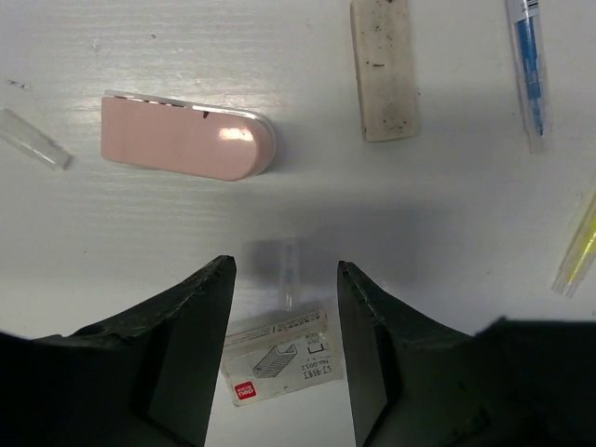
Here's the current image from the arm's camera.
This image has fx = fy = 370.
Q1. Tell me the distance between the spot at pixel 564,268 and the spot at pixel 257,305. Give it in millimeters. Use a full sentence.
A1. A string stretched from the spot at pixel 564,268 to the spot at pixel 257,305 would measure 147mm.

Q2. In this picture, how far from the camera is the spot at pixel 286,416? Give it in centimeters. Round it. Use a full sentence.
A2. The distance between the lens and the spot at pixel 286,416 is 19cm.

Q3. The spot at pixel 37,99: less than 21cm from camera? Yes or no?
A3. yes

